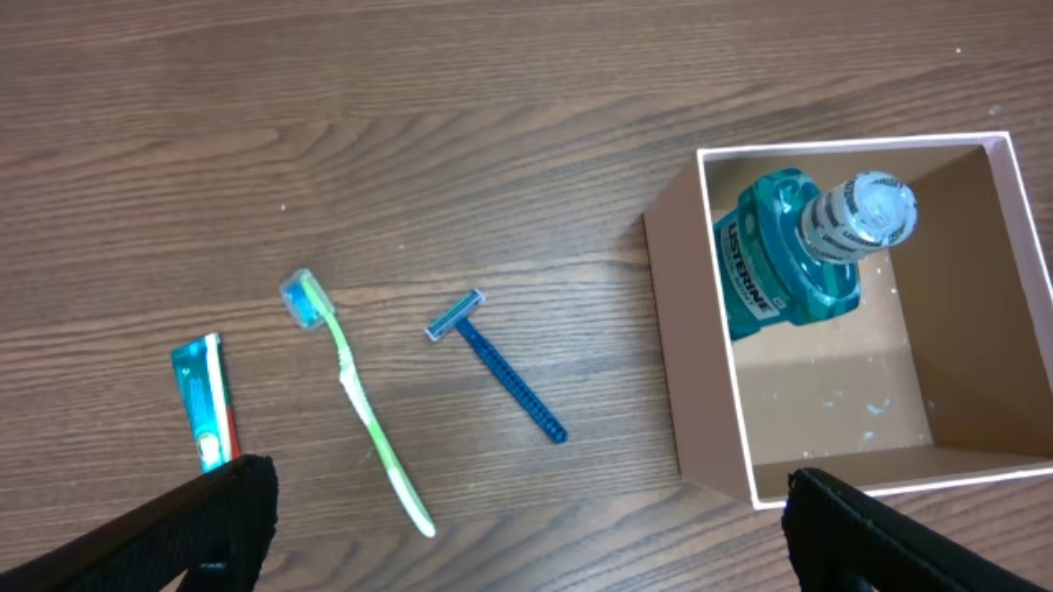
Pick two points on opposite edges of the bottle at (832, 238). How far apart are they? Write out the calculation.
Real size ≈ 9.3 cm
Endpoints: (718, 263), (915, 220)
Apparent size = √((915 − 718)² + (263 − 220)²) = 202 px
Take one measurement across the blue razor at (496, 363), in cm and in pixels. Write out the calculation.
Real size ≈ 11.1 cm
Endpoints: (451, 309), (561, 441)
Apparent size = √((561 − 451)² + (441 − 309)²) = 172 px
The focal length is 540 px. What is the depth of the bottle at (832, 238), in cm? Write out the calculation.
Depth = focal length × real size / apparent size = 540 × 9.3 / 202 = 24.9 cm
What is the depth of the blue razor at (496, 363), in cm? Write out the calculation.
Depth = focal length × real size / apparent size = 540 × 11.1 / 172 = 34.8 cm
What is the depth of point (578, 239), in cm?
37.9
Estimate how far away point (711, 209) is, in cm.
38.2
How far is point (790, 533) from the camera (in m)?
0.09
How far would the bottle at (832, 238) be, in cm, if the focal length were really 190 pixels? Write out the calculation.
Depth = focal length × real size / apparent size = 190 × 9.3 / 202 = 8.7 cm
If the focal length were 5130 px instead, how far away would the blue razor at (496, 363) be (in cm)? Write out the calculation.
Depth = focal length × real size / apparent size = 5130 × 11.1 / 172 = 331.1 cm
